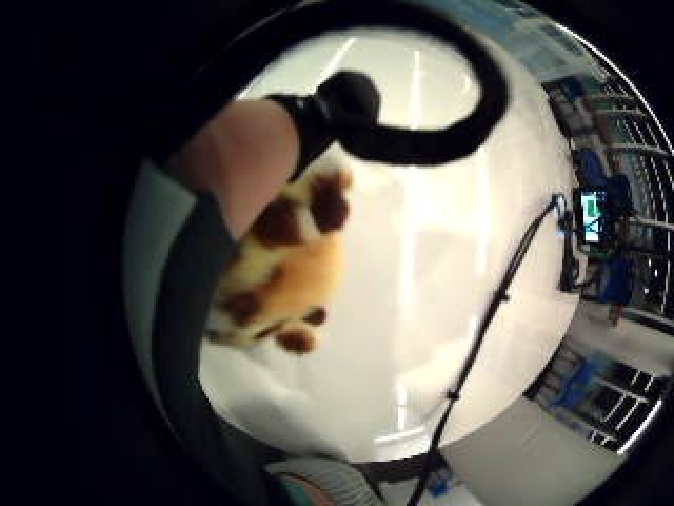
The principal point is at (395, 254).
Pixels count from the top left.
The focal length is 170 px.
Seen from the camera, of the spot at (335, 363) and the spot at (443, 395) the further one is the spot at (443, 395).
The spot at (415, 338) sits 5.2 in from the camera.
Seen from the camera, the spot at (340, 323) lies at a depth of 4.5 in.
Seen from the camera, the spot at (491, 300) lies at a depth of 6.2 in.
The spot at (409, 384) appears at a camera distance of 5.2 in.
